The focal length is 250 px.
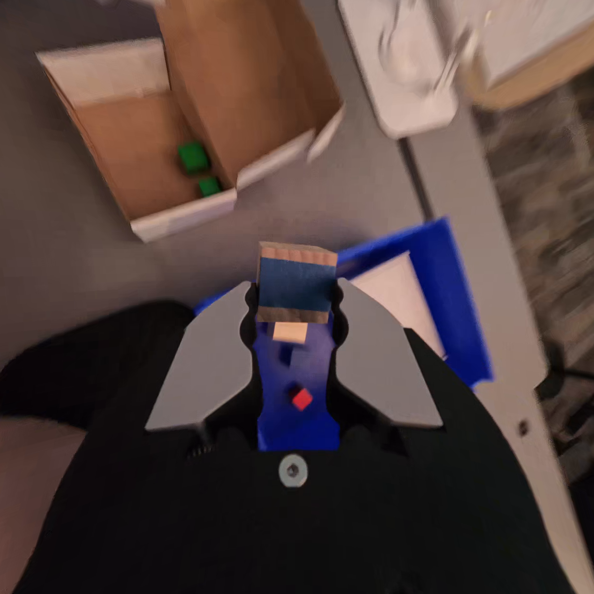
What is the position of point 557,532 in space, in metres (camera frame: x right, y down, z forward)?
(0.562, 0.508, 0.537)

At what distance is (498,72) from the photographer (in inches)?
9.69

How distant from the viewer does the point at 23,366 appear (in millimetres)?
228

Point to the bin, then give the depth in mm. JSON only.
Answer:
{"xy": [450, 289], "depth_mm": 311}

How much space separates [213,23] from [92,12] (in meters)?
0.148

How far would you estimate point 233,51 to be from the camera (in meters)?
0.237

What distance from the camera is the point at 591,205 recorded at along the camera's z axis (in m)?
1.851

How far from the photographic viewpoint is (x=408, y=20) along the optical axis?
39.2cm

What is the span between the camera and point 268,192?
0.322 metres

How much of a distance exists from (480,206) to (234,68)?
0.447 m

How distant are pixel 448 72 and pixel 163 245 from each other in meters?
0.440

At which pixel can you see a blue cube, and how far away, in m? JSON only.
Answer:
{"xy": [295, 282], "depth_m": 0.128}

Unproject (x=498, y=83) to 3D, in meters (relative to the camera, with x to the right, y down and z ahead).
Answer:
(0.203, -0.215, 0.251)

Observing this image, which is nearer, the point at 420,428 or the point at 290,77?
the point at 420,428

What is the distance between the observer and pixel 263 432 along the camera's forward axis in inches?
12.42

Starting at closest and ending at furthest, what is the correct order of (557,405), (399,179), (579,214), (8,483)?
(8,483)
(399,179)
(557,405)
(579,214)

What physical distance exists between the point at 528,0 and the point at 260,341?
0.416 m

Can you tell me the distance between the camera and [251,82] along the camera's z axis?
240 mm
